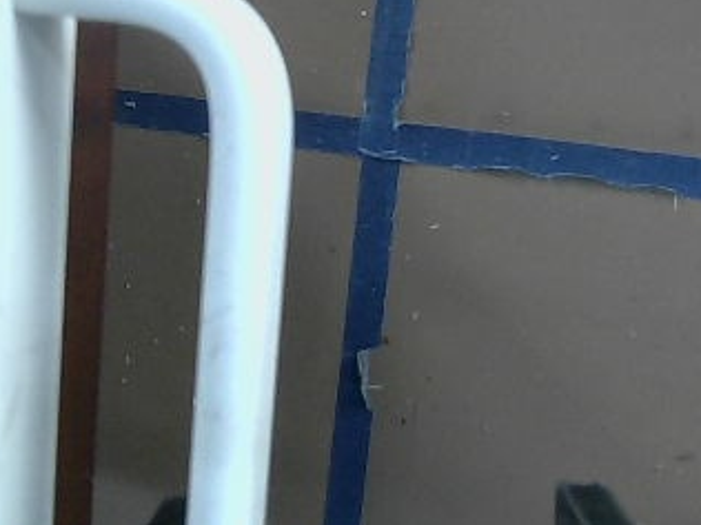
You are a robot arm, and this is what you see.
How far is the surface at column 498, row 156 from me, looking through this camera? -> around 25cm
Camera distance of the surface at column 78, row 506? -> around 17cm
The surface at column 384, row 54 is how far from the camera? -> around 25cm
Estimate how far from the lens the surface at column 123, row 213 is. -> around 28cm
